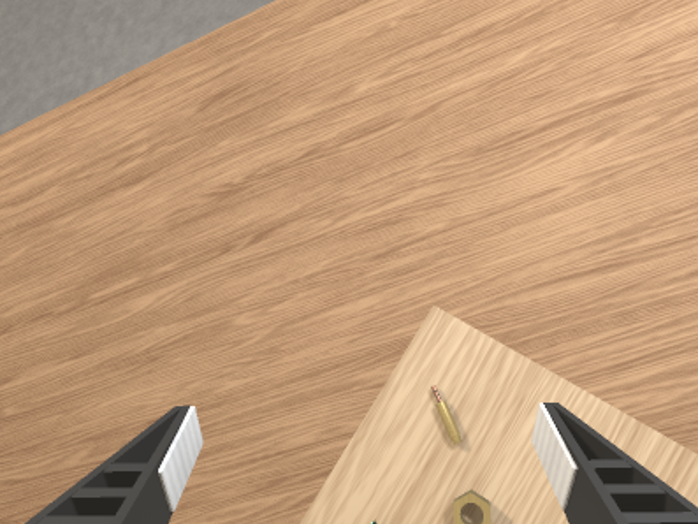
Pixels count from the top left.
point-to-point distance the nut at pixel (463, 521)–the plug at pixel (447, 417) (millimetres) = 72
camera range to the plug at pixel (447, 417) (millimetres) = 328
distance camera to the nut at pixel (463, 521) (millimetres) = 301
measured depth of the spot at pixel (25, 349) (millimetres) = 485
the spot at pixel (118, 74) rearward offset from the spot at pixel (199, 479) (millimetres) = 1685
